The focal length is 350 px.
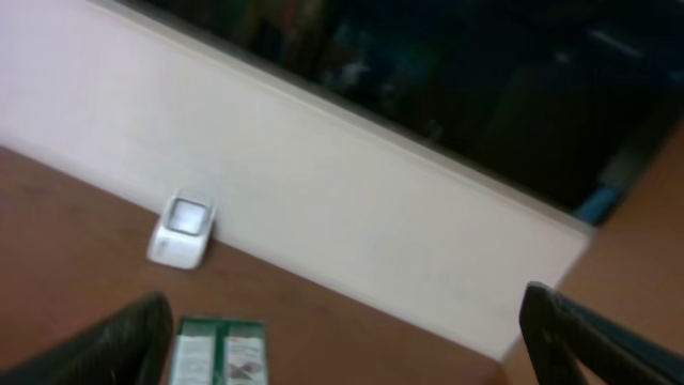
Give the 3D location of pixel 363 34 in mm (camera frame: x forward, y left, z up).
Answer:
(683, -50, 309)

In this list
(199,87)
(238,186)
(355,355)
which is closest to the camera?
(355,355)

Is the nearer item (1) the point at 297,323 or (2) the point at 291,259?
(1) the point at 297,323

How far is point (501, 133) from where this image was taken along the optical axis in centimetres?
71.6

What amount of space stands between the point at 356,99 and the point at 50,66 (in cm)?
63.5

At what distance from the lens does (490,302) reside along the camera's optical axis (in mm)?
780

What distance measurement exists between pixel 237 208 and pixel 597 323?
75.3 cm

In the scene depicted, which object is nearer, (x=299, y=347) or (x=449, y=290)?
(x=299, y=347)

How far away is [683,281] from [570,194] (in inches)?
10.09

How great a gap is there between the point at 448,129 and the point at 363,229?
0.28 meters

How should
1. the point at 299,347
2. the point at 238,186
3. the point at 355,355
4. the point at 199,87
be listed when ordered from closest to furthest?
the point at 299,347, the point at 355,355, the point at 199,87, the point at 238,186

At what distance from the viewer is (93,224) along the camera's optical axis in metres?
0.65

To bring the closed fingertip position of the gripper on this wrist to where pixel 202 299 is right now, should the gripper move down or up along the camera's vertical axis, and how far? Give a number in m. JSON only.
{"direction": "down", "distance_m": 0.155}

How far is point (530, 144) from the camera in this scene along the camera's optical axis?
0.72 metres

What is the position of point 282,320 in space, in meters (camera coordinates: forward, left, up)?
(0.643, 0.104, -0.240)

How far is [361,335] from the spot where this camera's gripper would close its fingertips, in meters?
0.66

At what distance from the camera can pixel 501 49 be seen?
2.194 ft

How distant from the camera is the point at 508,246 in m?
0.73

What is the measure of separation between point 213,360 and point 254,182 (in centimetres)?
36.2

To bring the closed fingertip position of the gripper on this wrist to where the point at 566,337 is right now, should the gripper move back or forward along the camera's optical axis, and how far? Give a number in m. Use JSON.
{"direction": "back", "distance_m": 0.023}

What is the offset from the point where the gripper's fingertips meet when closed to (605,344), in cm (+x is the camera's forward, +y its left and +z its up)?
(-3.1, -4.9, 0.6)

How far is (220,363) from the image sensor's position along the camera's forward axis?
1.630 feet

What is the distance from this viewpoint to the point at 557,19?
645 mm

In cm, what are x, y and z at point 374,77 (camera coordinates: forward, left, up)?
(70.5, -7.3, 23.1)

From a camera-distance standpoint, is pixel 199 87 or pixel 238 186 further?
pixel 238 186

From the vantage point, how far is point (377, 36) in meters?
0.68

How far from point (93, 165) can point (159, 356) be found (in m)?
0.85
